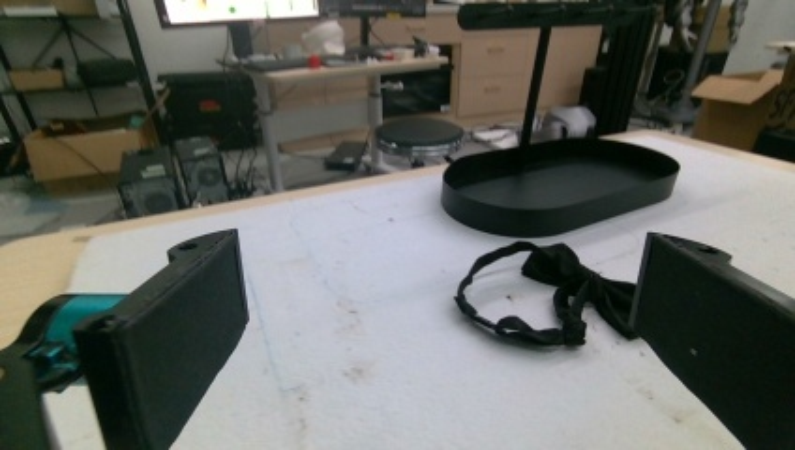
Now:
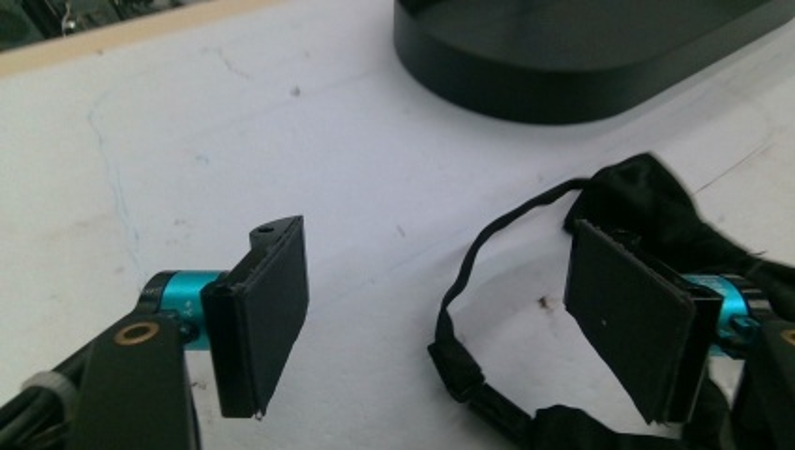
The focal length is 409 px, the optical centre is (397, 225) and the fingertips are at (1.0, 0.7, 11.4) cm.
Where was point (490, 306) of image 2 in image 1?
[483, 296]
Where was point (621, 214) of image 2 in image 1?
[545, 262]
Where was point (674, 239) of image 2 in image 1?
[566, 271]
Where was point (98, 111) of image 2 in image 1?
[294, 222]
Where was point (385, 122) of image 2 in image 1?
[436, 233]
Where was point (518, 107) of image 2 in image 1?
[505, 228]
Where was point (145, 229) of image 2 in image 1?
[323, 263]
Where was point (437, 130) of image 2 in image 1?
[463, 237]
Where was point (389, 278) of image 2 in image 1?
[437, 284]
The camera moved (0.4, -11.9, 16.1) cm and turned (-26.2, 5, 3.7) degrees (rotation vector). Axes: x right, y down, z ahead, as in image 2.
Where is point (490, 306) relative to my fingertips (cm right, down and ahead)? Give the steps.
In image 1: (483, 296)
Lens distortion: small
Without the rotation = (483, 296) rotated by (26.2, -5, -3.7) degrees = (446, 101)
Disparity in y = 101 − 306 = -205 px
Pixels from centre = 101 − 225 = -124 px
Depth = (focal length × move down − pixels from centre × move ahead) / disparity = (409 × (-11.9) − (-124) × 16.1) / (-205) = (-4867.1 − (-1996.4)) / (-205) = -2870.7 / (-205) = 14.0 cm
Right of the camera = (x − centre x) × depth / focal length = (490 − 397) × 14.0 / 409 = 3.2 cm
Down from the camera = (y − centre y) × depth / focal length = (306 − 225) × 14.0 / 409 = 2.8 cm
Offset = (right, down, depth) − fingertips = (3.2, 2.8, 14.0) − (1.0, 0.7, 11.4) = (2.2, 2.1, 2.6) cm
Is that point where the fingertips would close? no
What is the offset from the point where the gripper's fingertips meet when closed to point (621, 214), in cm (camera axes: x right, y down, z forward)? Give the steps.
In image 1: (545, 262)
Lens distortion: small
Without the rotation = (545, 262) rotated by (26.2, -5, -3.7) degrees = (510, 60)
Disparity in y = 60 − 214 = -154 px
Pixels from centre = 60 − 225 = -165 px
Depth = (focal length × move down − pixels from centre × move ahead) / disparity = (409 × (-11.9) − (-165) × 16.1) / (-154) = (-4867.1 − (-2656.5)) / (-154) = -2210.6 / (-154) = 14.4 cm
Right of the camera = (x − centre x) × depth / focal length = (621 − 397) × 14.4 / 409 = 7.9 cm
Down from the camera = (y − centre y) × depth / focal length = (214 − 225) × 14.4 / 409 = -0.4 cm
Offset = (right, down, depth) − fingertips = (7.9, -0.4, 14.4) − (1.0, 0.7, 11.4) = (6.9, -1.1, 3.0) cm
Is that point where the fingertips would close? no
